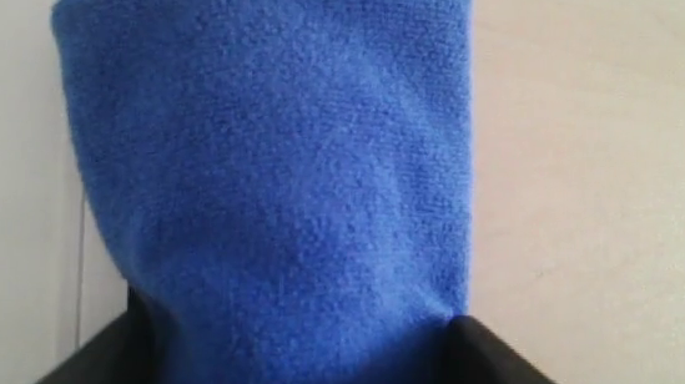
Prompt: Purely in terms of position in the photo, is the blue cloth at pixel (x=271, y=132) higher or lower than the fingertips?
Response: higher

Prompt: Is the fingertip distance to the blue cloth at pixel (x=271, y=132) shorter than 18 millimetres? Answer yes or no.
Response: no

